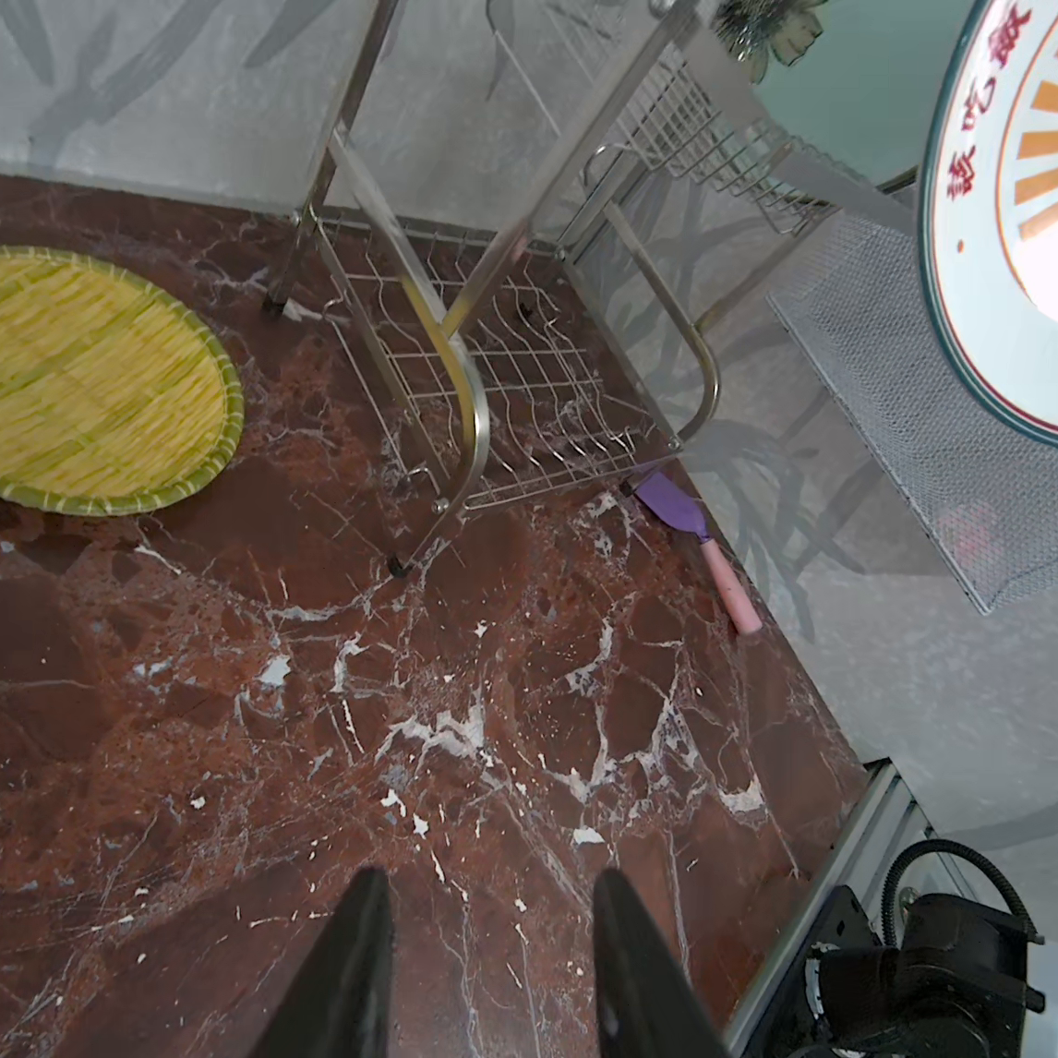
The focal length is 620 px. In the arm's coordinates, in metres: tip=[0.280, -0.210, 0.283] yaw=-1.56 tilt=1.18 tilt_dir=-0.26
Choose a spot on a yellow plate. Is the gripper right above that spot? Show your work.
Yellow plate: at (53, 378)
Where the gripper would land: (164, 1001)
Error right in the image ≈ -0.147 m
Error up in the image ≈ 0.284 m
Image right, in the arm's axes = (cos(yaw), sin(yaw)) = (cos(-1.56), sin(-1.56)) = (0.011, -1.000)
Image up, in the arm's axes = (-sin(yaw), cos(yaw)) = (1.000, 0.011)
Move = error right * image right + error up * image up = -0.147 * (0.011, -1.000) + 0.284 * (1.000, 0.011) = (0.282, 0.150) m
New position = tip + move = (0.280, -0.210) + (0.282, 0.150) = (0.562, -0.060) m
Distance to move = sqrt(0.282^2 + 0.150^2) = 0.319 m
Lined up (within 0.02 m)? 0.319 >= 0.02, so no
